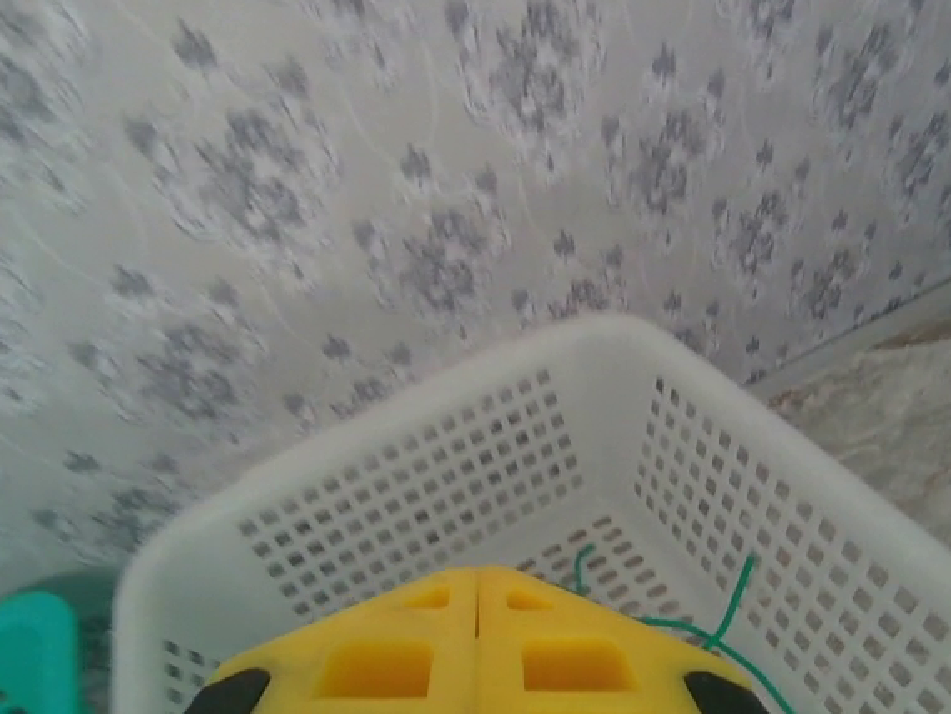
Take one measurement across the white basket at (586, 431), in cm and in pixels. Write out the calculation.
Physical size ≈ 29.4 cm
Edges: (155, 537), (928, 536)
Size in the image = sqrt((928 - 155)^2 + (537 - 536)^2) = 773 px
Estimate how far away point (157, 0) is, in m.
0.196
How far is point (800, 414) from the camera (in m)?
0.381
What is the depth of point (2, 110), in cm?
19.6
